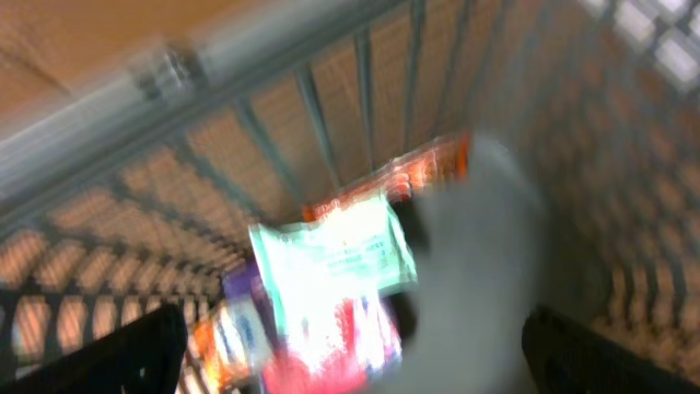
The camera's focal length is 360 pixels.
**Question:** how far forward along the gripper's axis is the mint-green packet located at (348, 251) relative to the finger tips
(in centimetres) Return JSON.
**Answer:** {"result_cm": 17.1}

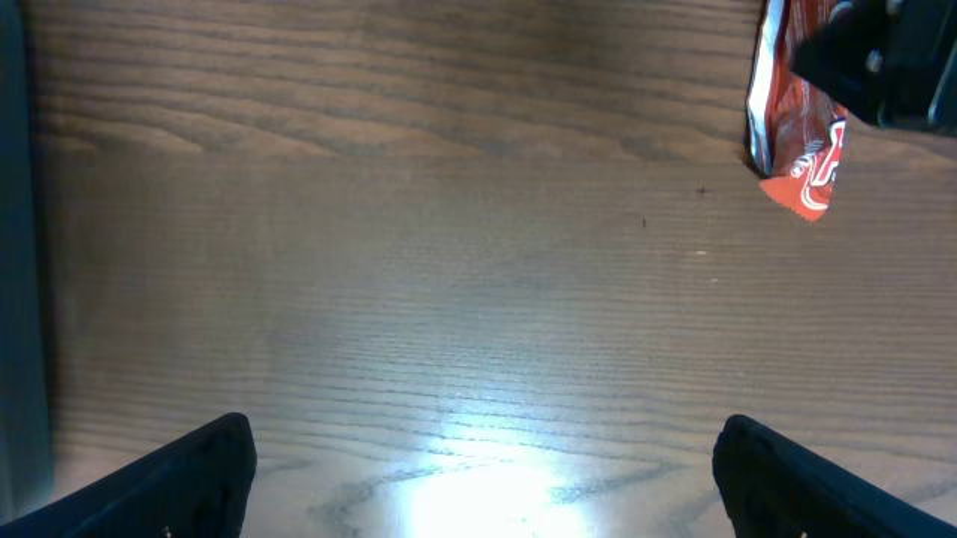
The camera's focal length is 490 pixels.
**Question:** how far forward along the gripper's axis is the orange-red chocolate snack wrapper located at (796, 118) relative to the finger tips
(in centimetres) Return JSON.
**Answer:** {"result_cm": 21.6}

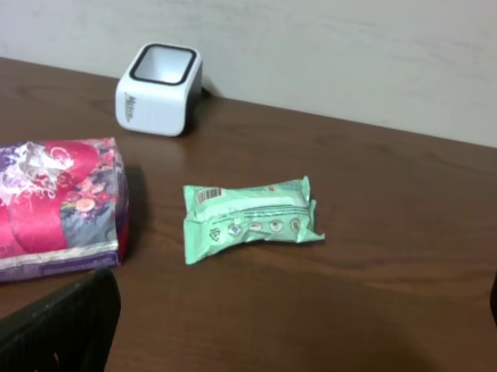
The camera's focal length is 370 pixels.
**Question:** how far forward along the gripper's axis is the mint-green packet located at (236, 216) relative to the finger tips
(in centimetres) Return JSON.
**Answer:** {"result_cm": 20.1}

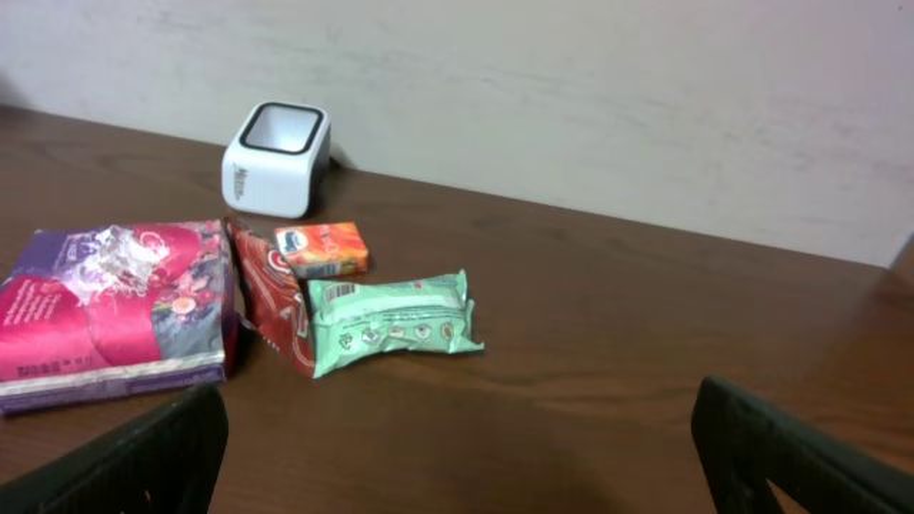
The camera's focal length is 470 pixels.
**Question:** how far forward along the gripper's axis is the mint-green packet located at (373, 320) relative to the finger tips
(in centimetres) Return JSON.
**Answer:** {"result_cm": 20.0}

